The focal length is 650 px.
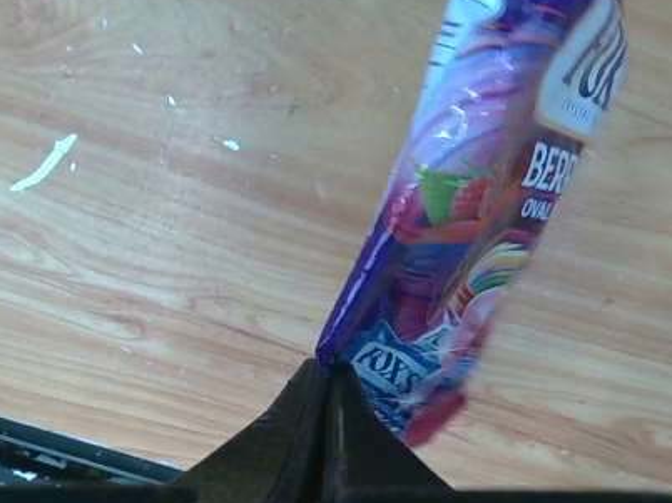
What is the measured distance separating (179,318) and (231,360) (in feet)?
0.09

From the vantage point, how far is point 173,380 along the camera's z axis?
0.26 m

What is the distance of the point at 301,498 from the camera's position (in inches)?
2.93

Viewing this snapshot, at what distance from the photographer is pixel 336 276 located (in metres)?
0.25

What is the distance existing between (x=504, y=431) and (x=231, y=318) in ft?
0.39

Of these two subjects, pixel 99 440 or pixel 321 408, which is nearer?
pixel 321 408

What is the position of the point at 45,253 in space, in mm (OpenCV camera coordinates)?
(-113, 1, 256)

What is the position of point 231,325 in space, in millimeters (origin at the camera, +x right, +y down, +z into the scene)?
(-41, 29, 256)

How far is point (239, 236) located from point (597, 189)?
13.3cm

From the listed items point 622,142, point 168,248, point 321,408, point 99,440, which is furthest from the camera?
point 99,440

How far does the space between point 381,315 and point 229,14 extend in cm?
14.0

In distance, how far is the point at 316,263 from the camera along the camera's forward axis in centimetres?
24.8

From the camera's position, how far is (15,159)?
0.25 metres

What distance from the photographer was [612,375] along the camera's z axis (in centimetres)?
24.7

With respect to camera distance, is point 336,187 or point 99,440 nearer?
point 336,187

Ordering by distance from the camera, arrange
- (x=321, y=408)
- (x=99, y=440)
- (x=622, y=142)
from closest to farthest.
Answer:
(x=321, y=408) < (x=622, y=142) < (x=99, y=440)

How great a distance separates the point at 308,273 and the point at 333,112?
60 mm

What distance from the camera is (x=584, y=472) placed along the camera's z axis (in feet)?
0.84

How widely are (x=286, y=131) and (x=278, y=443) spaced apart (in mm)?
162

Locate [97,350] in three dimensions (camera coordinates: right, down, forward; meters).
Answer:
(-0.096, 0.040, 0.263)

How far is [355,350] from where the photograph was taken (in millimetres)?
144

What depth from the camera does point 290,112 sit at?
237mm

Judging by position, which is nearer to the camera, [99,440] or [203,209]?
[203,209]
